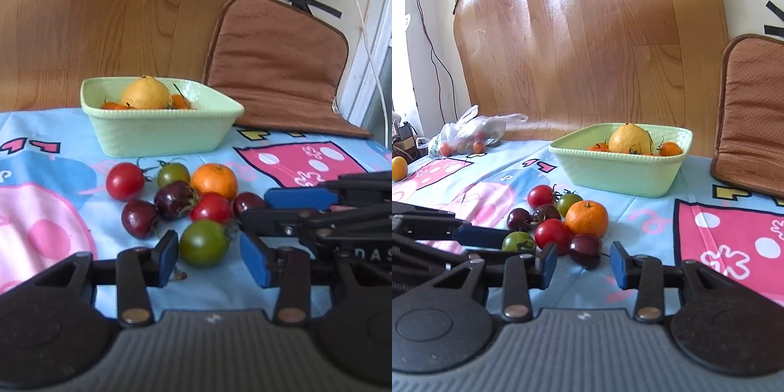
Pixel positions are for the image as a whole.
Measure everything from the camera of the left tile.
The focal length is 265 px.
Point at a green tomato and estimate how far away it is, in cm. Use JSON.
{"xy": [202, 243], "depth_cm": 14.4}
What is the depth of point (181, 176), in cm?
20.5
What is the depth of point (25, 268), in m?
0.121
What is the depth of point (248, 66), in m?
0.473
